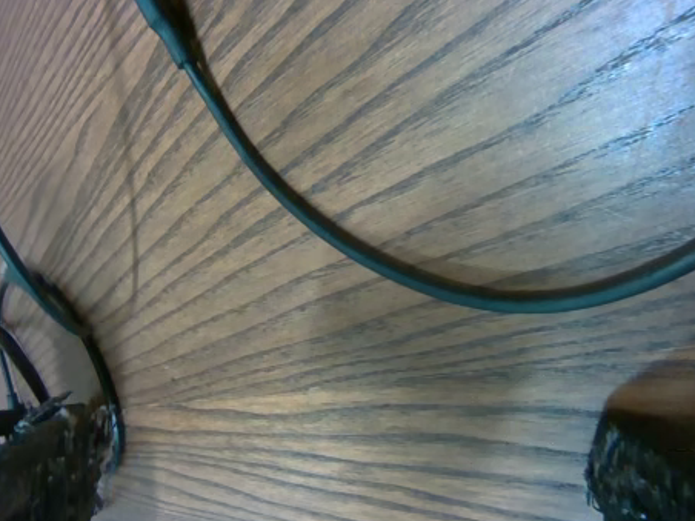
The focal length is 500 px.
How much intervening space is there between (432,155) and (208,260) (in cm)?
9.1

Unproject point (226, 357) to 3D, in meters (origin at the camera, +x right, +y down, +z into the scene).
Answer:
(-0.041, 0.033, 0.172)

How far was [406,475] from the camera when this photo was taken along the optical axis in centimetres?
13.2

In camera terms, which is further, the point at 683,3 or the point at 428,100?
the point at 428,100

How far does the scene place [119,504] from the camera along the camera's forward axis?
0.962 ft

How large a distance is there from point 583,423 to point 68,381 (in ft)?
0.924

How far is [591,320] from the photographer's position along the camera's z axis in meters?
0.090

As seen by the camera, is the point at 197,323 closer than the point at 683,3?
No

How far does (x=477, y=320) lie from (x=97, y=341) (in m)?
0.204

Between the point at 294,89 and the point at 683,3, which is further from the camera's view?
the point at 294,89

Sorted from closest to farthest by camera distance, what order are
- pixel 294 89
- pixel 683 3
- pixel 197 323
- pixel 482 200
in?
pixel 683 3
pixel 482 200
pixel 294 89
pixel 197 323

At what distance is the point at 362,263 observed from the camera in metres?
0.119

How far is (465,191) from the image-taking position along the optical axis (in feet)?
0.323

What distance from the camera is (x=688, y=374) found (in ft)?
0.269

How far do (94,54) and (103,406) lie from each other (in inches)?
6.86

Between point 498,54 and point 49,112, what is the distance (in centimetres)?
19.3

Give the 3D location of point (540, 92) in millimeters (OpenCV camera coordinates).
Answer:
(33, -29, 84)

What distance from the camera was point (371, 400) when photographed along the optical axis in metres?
0.132

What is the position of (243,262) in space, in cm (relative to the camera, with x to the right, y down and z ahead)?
(-3.1, 0.0, 15.1)

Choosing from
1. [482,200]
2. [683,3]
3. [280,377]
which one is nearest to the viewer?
[683,3]

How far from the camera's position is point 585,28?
0.253ft

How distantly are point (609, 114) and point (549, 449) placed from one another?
0.067 meters

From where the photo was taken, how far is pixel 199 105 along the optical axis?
0.143 meters
